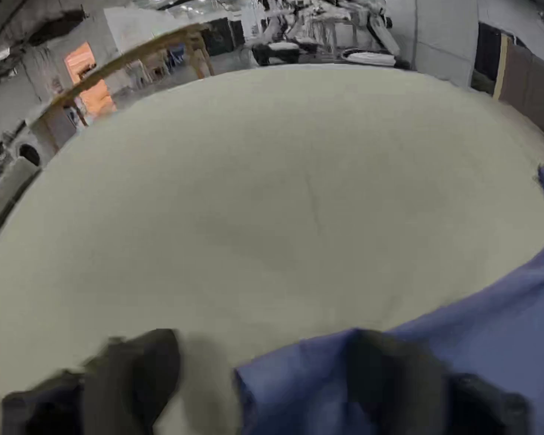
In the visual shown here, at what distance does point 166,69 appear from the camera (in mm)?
4562

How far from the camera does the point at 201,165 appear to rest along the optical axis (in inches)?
9.13

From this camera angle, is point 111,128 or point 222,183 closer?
point 222,183

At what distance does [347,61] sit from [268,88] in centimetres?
203.2

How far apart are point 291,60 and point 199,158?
3479mm

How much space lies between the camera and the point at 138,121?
437 millimetres

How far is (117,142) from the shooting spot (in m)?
0.370

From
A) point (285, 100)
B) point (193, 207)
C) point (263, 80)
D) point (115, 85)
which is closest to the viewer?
point (193, 207)

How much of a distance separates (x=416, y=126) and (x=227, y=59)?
18.804ft

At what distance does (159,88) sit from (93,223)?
5010 millimetres

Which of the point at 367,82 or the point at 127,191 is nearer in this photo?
the point at 127,191

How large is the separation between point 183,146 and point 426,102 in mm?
481

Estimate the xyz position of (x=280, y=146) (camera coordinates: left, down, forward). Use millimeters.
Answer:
(-10, -82, 235)

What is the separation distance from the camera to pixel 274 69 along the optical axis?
574 millimetres

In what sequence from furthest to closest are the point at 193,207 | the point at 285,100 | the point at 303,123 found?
1. the point at 285,100
2. the point at 303,123
3. the point at 193,207

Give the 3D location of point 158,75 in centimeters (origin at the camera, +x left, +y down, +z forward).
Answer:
(319.8, -423.7, 470.1)

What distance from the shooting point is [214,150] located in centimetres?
24.9

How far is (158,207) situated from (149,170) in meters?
0.087

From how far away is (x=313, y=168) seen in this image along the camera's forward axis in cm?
20.4

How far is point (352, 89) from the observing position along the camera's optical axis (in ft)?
1.227

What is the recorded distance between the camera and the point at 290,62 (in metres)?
2.757

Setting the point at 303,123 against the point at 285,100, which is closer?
the point at 303,123

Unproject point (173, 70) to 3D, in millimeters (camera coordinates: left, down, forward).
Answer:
(2736, -4320, 4723)
